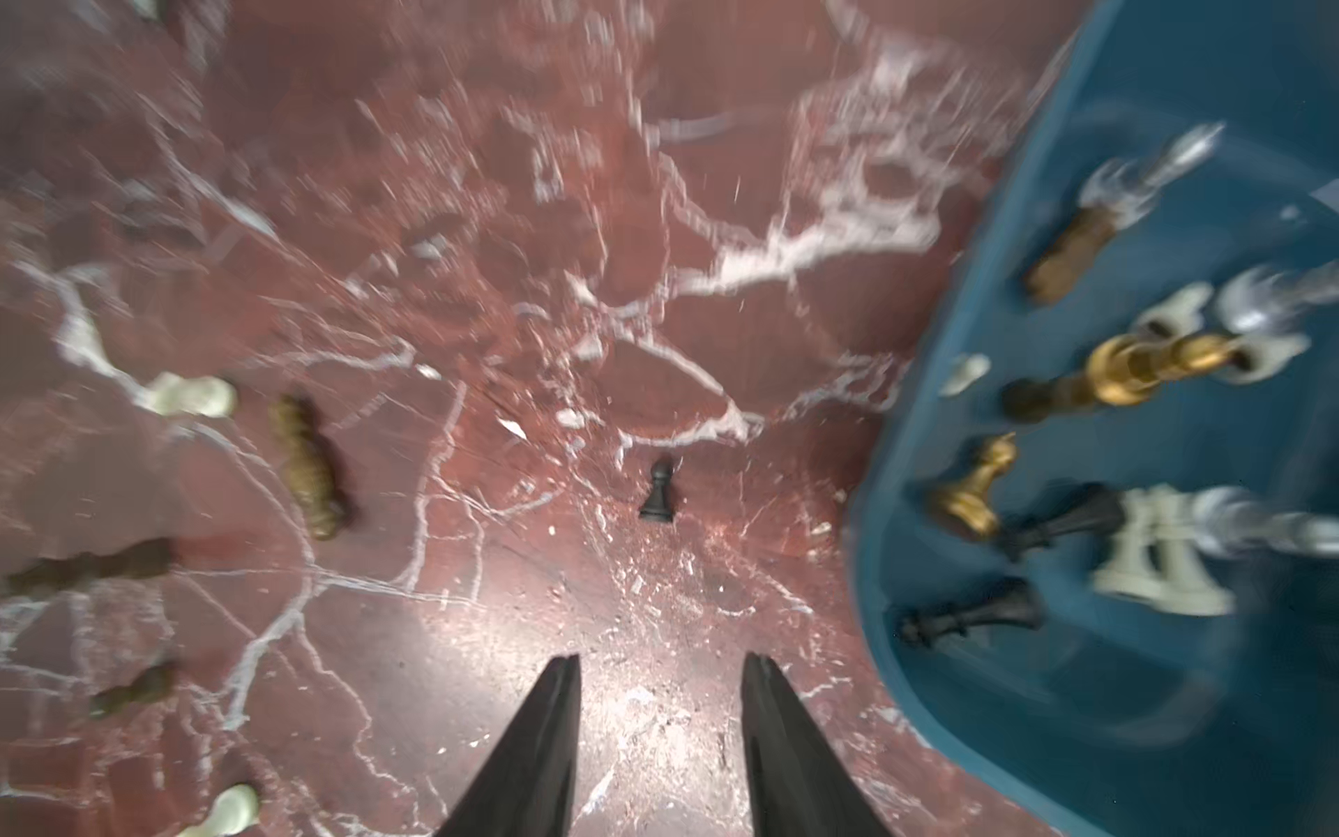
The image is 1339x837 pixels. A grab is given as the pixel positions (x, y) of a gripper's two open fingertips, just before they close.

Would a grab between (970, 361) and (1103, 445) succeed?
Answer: Yes

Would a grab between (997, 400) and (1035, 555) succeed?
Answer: No

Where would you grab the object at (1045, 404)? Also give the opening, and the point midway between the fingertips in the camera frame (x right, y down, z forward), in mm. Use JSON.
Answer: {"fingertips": [[1024, 353], [1046, 448]], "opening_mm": 35, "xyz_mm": [146, -4, 182]}

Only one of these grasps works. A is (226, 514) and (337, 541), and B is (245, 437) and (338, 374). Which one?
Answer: B

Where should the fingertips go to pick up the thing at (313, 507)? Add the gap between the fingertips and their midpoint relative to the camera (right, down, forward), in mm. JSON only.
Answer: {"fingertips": [[259, 456], [372, 479]], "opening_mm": 62, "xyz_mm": [-164, 25, 225]}

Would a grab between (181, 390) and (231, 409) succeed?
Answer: Yes

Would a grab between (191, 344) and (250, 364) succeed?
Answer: No

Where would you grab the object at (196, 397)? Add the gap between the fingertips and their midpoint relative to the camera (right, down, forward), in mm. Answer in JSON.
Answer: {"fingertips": [[188, 446], [232, 352]], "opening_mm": 48, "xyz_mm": [-220, -5, 231]}

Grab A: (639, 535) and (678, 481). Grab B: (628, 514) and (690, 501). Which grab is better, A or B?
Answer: B

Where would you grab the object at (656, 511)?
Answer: [[592, 504], [723, 504]]

